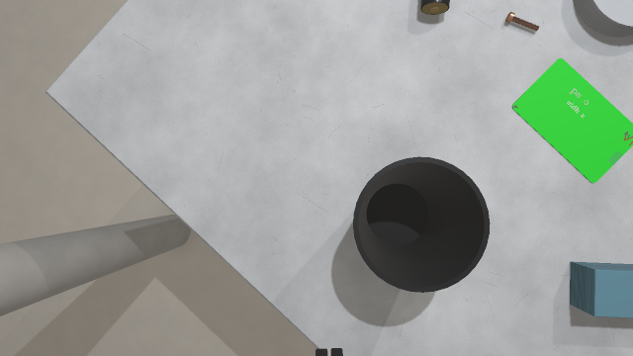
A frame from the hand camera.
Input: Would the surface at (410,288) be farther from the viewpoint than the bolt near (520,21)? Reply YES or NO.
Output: NO
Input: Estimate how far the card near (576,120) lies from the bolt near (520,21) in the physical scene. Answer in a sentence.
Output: Going straight from the bolt near (520,21) to the card near (576,120) covers 8.7 cm.
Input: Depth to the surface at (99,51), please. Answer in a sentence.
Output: In this image, the depth of the surface at (99,51) is roughly 30.9 cm.
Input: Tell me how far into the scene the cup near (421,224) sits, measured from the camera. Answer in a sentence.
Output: The cup near (421,224) is at a depth of 29.0 cm.
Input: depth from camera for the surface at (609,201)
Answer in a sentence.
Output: The range from the camera to the surface at (609,201) is 28.8 cm.
